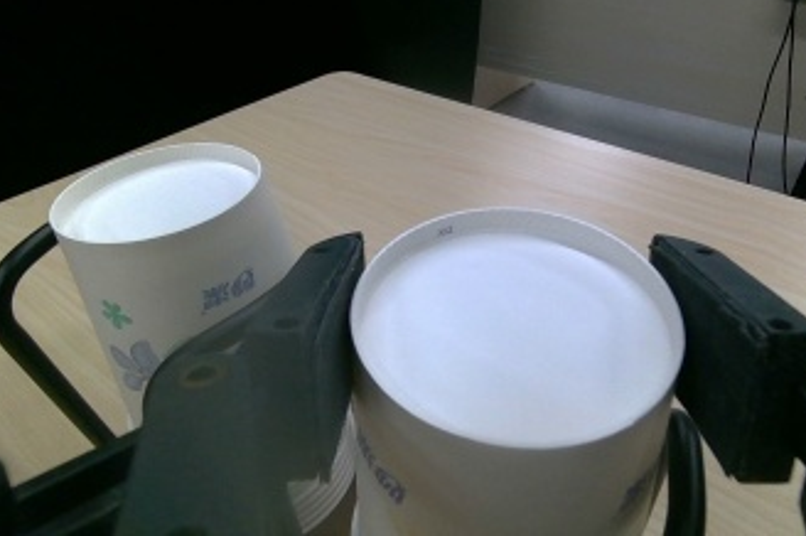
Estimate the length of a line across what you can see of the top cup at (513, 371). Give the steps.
True span ≈ 4.6 cm
Opposite edges: (357, 371), (679, 371)
Apparent span = 679 − 357 = 322 px
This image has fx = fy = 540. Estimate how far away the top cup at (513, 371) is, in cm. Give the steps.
Distance = focal length × true span / apparent span = 540 × 4.6 / 322 = 7.7 cm
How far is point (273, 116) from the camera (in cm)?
53.3
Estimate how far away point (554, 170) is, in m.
0.435
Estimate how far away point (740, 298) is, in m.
0.077
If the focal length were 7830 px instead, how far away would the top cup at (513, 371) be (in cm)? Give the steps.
Distance = focal length × true span / apparent span = 7830 × 4.6 / 322 = 111.9 cm
